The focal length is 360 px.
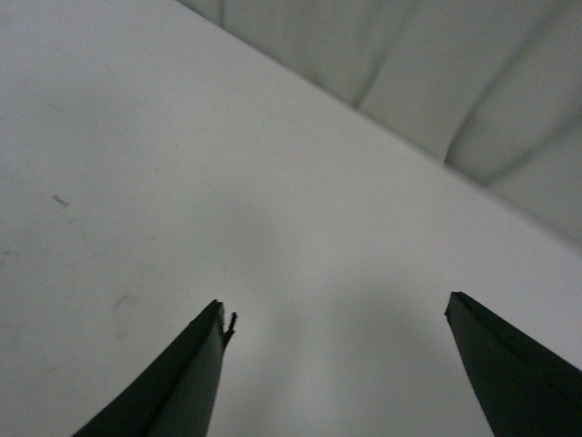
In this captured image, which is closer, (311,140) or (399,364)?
(399,364)

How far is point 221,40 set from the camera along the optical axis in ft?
1.091

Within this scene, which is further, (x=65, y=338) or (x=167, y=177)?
(x=167, y=177)

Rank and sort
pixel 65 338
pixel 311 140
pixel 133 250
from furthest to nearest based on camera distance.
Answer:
pixel 311 140 > pixel 133 250 > pixel 65 338

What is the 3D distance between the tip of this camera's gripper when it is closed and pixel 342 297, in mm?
115

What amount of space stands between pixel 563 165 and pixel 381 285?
0.169m

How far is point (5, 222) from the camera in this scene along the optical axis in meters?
0.181

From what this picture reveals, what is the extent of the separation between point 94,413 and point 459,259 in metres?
0.235

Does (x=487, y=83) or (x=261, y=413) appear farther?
(x=487, y=83)

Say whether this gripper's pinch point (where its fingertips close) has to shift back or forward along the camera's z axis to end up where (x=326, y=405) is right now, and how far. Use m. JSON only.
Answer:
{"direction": "forward", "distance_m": 0.073}

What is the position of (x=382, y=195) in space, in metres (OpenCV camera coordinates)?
(0.068, -0.021, 0.273)

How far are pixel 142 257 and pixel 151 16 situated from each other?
24.9 centimetres

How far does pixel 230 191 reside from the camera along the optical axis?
23.4 cm

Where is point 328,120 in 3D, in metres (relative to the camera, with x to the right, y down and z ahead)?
(0.032, -0.087, 0.308)

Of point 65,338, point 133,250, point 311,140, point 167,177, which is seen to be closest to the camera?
point 65,338

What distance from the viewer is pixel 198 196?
22.4cm

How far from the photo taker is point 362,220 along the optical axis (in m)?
0.252

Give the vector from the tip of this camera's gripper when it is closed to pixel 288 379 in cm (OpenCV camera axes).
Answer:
(-0.9, 5.3, 7.5)

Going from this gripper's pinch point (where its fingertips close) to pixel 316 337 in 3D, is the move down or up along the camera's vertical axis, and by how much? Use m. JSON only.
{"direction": "down", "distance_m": 0.038}

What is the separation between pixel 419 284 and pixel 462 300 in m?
0.147

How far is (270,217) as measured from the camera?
231 mm

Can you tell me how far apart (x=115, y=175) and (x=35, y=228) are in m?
0.052

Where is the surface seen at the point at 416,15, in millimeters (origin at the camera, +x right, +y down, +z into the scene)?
(81, -136, 235)

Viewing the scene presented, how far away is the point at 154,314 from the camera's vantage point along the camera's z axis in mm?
175

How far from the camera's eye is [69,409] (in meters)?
0.144

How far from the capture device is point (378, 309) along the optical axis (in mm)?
213
